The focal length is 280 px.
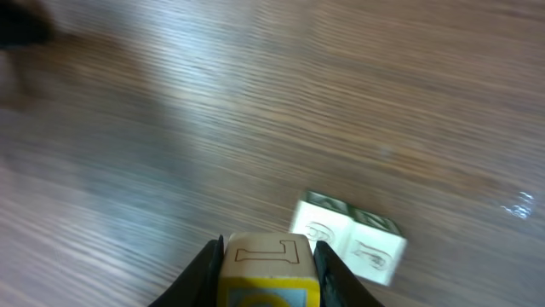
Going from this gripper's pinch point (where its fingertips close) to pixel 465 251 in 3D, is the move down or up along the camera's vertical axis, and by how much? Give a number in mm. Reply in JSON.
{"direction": "down", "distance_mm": 27}

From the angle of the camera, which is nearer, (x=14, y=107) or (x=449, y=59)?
(x=449, y=59)

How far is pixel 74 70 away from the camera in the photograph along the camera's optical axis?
208 mm

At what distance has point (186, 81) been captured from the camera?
19.3cm

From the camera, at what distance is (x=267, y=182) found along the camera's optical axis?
0.190 meters

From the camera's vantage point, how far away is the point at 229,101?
18.8cm

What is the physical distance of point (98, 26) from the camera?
201 mm

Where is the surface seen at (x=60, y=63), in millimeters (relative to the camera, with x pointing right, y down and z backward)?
(-161, -68, -210)

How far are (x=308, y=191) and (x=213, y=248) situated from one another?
0.108 meters

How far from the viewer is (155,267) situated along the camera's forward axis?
0.215 metres

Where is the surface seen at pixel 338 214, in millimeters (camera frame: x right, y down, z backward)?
(38, 35, -155)

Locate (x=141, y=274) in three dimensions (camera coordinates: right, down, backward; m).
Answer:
(-0.102, 0.097, -0.218)

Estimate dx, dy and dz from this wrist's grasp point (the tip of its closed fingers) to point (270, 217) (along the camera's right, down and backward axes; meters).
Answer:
(0.000, 0.010, -0.098)

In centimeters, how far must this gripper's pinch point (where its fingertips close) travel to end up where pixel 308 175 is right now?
9.5

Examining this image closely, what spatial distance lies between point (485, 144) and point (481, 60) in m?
0.049

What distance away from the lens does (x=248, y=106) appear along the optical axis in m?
0.186

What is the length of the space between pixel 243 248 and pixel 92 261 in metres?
0.206

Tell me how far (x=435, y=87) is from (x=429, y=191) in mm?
63

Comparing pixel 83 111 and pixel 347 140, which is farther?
pixel 83 111

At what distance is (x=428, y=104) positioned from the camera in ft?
0.543

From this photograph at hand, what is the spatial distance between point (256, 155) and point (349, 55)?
0.088 metres

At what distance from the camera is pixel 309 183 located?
18.5 centimetres

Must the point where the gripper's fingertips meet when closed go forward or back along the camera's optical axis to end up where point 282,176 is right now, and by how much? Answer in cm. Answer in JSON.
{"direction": "forward", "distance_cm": 9.3}

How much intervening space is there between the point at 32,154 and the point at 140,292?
14.4cm

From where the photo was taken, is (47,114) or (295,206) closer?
(295,206)
